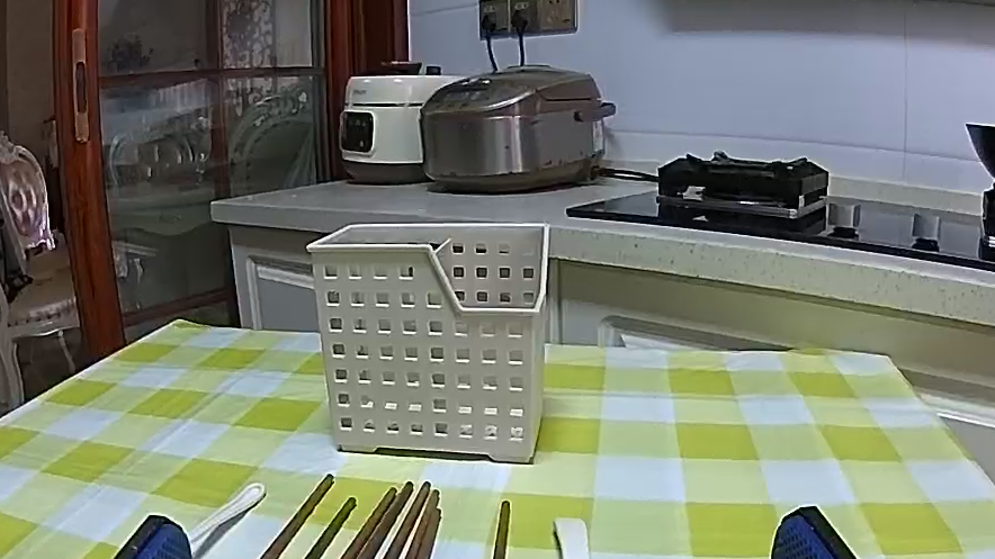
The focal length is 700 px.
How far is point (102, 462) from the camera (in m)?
0.461
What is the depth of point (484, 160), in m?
1.130
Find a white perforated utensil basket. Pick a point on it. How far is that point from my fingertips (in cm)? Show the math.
Where the fingertips would meet: at (490, 519), depth ≈ 12.9 cm
White perforated utensil basket: at (432, 316), depth ≈ 43.7 cm
Ahead = object depth - fingertip depth = 43.7 - 12.9 = 30.8 cm
Right of the fingertips ≈ -3.4 cm
Down from the fingertips ≈ -4.3 cm
Straight-line distance = √(ahead² + right² + down²) = √(30.8² + (-3.4)² + (-4.3)²) = 31.3 cm
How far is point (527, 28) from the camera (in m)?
1.438
